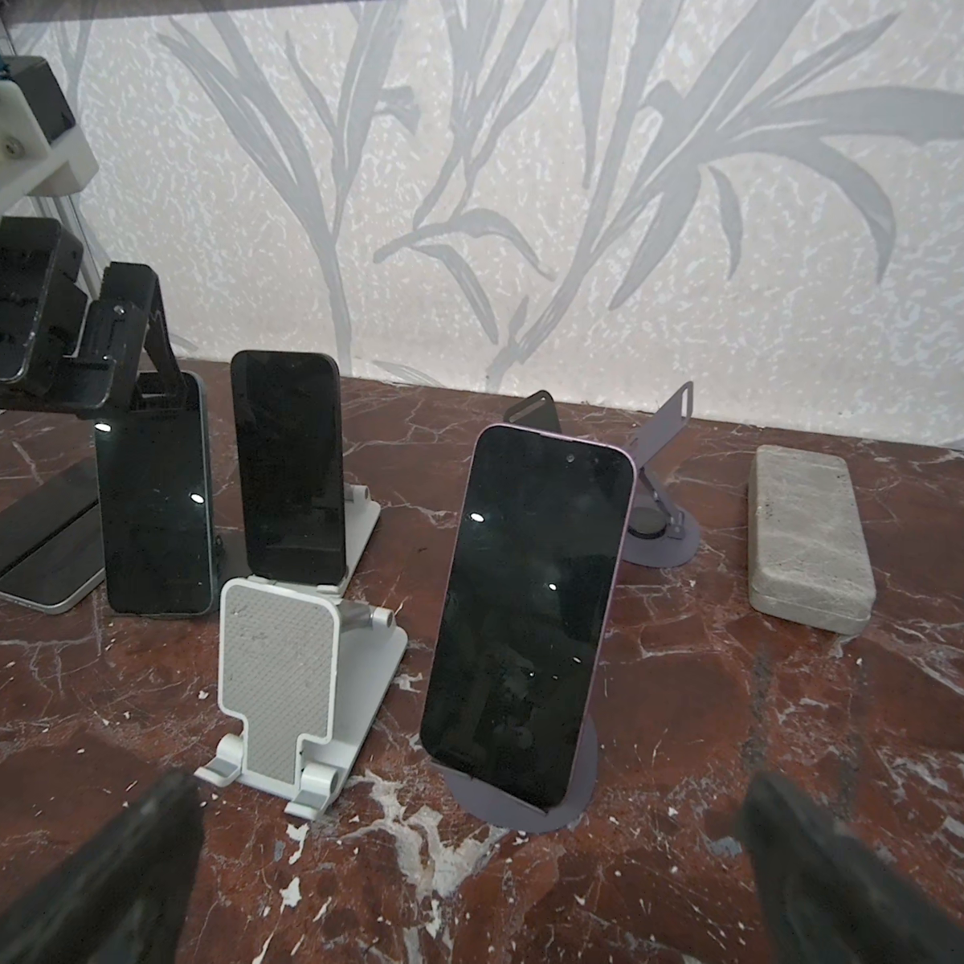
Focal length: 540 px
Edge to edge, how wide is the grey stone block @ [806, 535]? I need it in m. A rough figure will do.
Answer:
0.07m
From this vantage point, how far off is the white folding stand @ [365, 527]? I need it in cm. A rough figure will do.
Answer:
43cm
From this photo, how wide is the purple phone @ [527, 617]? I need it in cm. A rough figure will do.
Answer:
7cm
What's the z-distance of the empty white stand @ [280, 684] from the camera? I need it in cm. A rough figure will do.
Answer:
26cm
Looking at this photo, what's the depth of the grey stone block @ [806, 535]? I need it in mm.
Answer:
369mm
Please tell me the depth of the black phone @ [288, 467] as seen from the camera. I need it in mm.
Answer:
356mm
